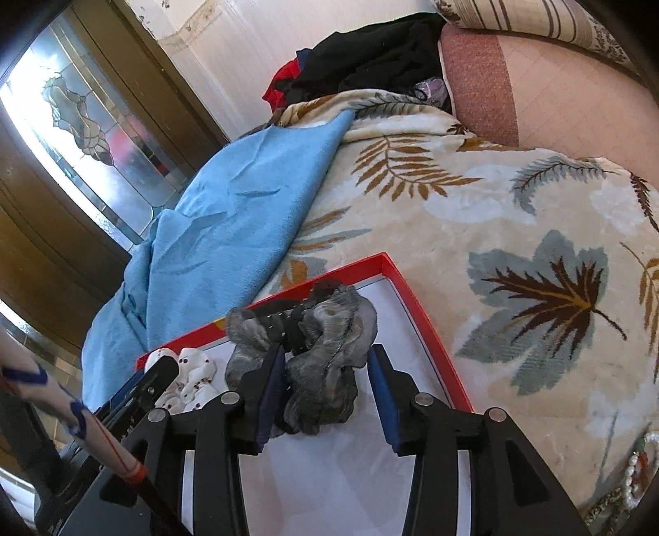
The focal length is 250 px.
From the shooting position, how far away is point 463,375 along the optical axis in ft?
0.455

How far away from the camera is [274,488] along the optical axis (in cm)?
12.9

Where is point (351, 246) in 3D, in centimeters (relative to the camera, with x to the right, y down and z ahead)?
(2.4, -3.5, 23.5)

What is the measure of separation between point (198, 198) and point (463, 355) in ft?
1.639

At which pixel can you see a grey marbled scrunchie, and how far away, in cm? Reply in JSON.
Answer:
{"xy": [325, 363], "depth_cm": 11.0}

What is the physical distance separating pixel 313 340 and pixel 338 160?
28.0cm

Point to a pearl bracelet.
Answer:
(630, 471)

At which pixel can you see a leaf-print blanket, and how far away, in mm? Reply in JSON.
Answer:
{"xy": [515, 247], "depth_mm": 168}

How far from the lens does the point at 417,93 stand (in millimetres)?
319

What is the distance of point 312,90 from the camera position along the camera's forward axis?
43.3 centimetres

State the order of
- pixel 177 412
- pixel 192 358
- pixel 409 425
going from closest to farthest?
pixel 409 425 < pixel 177 412 < pixel 192 358

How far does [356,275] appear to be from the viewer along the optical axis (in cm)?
19.1

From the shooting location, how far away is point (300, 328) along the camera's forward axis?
13.0 centimetres

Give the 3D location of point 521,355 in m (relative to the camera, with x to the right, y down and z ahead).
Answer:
(0.131, 0.047, 0.126)

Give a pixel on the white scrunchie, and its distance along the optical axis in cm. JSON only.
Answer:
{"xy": [189, 375], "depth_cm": 17.2}

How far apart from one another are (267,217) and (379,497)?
12.08 inches

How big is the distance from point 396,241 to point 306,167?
6.88 inches

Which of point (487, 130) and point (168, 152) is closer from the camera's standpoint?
point (487, 130)

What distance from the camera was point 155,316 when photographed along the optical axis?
25.2 centimetres

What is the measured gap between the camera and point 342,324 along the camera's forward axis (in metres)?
0.120

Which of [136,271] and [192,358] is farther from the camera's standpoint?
[136,271]
